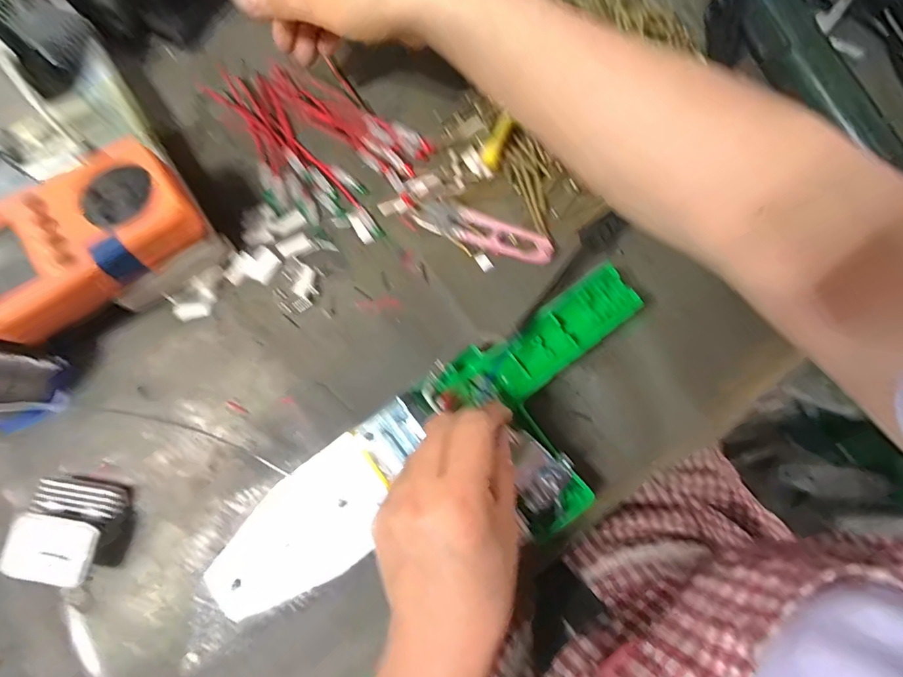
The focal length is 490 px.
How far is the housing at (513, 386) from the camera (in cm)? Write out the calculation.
Opposite edges: (432, 408), (614, 265)
Actual size ≈ 14.2 cm
Size in the image = √((614 - 432)² + (408 - 265)²) = 231 px
Depth = focal length × actual size / size in the image = 490 × 14.2 / 231 = 30.1 cm
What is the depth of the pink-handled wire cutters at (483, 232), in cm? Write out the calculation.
Opposite edges: (419, 209), (553, 259)
Actual size ≈ 10.0 cm
Size in the image = √((553 - 419)² + (259 - 209)²) = 143 px
Depth = focal length × actual size / size in the image = 490 × 10.0 / 143 = 34.3 cm
